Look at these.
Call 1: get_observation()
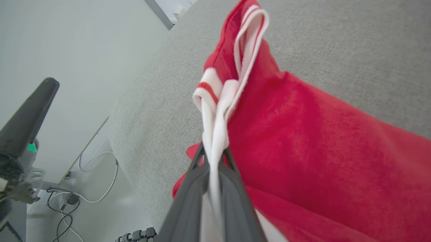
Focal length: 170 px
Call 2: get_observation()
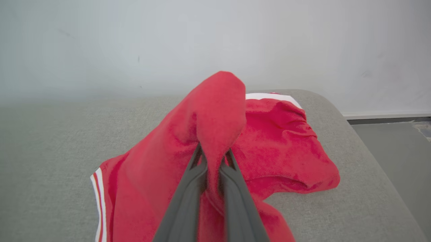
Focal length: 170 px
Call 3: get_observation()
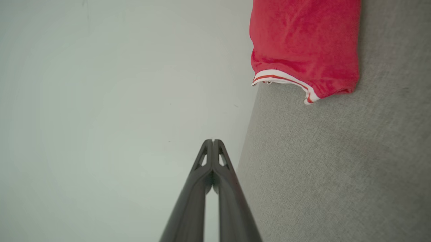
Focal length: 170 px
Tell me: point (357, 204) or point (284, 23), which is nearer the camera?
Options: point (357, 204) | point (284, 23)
point (357, 204)

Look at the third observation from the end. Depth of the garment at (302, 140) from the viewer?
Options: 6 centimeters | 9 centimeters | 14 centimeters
14 centimeters

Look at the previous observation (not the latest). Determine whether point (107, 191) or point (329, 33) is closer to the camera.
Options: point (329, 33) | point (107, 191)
point (107, 191)

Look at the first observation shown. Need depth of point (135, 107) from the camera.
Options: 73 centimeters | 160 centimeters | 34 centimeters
34 centimeters

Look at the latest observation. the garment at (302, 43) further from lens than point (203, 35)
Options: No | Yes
No

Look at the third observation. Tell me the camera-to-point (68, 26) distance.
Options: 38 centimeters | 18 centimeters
38 centimeters

